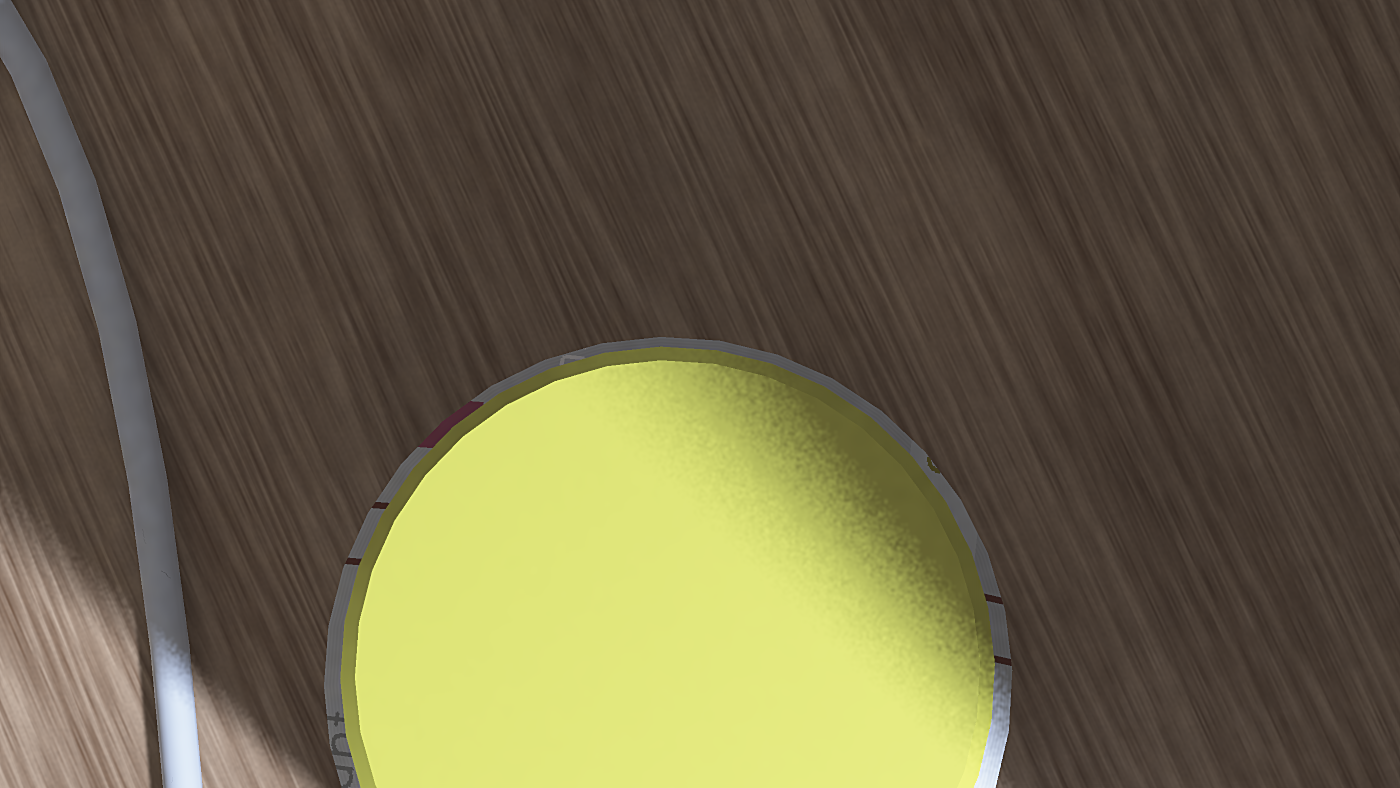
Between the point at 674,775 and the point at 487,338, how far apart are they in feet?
0.46

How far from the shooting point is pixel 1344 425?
0.65 meters

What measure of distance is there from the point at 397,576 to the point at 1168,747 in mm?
163

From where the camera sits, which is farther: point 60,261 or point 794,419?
point 60,261

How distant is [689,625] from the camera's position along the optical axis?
0.53m

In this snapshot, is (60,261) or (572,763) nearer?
(572,763)

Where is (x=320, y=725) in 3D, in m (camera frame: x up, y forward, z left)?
(-0.051, 0.646, 0.058)

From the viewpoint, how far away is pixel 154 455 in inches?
25.41

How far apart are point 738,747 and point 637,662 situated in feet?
0.05

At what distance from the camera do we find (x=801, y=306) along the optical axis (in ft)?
2.15

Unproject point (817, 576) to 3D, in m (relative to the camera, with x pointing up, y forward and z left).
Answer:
(-0.023, 0.530, -0.015)

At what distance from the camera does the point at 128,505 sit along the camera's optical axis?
650mm

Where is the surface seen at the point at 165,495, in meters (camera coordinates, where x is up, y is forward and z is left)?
(-0.016, 0.646, 0.082)

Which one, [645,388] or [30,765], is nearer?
[645,388]

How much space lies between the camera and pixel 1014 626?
648 millimetres

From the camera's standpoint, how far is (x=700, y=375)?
0.53 m

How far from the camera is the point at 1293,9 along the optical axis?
65.9 cm

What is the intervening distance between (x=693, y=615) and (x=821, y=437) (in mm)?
28

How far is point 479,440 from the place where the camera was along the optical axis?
0.53 m

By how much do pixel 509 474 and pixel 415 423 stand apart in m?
0.12

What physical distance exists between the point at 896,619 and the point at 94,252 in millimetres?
175
